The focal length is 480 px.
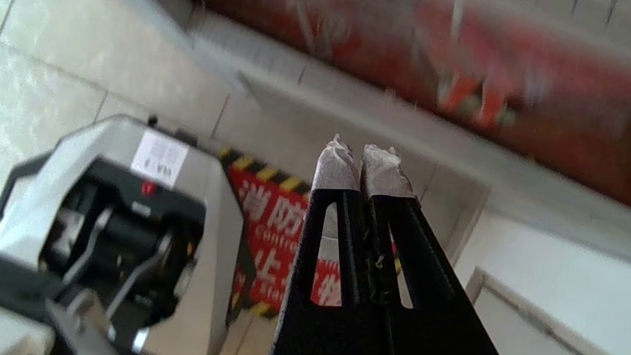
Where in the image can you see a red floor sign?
[276,242]

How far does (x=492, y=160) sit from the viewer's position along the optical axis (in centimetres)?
37.2

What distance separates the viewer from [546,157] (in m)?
0.371

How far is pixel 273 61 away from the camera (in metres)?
0.358

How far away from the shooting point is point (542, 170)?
1.216 feet

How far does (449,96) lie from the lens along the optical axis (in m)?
0.356

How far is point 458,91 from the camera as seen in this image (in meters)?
0.351

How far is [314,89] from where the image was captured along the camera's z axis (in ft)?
1.199

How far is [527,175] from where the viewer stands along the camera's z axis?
0.372m
